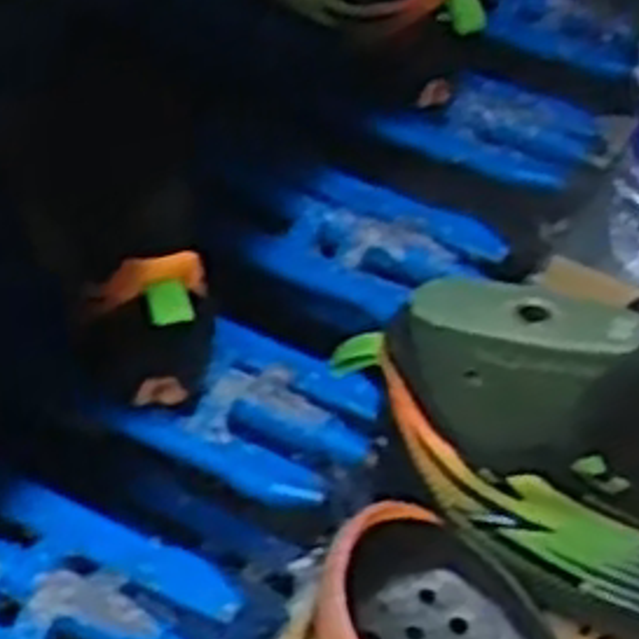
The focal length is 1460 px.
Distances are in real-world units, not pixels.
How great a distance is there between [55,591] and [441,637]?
0.171 metres

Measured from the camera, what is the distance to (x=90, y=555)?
0.640 metres

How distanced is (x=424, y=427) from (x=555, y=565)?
0.077 meters

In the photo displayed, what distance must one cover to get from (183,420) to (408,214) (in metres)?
0.202

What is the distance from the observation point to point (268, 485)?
680mm

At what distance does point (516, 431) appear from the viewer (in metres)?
0.553

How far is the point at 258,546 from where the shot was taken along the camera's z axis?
35.82 inches

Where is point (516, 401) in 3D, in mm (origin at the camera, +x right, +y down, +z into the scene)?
(74, 31, 547)

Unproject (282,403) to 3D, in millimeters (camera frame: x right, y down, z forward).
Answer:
(-18, 41, 715)

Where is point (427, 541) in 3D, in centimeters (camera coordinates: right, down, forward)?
(4.2, 8.6, 56.0)

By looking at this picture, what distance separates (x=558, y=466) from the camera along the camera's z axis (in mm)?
554

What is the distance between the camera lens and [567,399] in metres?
0.543

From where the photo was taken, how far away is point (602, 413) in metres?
0.544

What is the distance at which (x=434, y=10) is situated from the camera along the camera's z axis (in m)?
0.845

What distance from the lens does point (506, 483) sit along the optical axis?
1.839ft
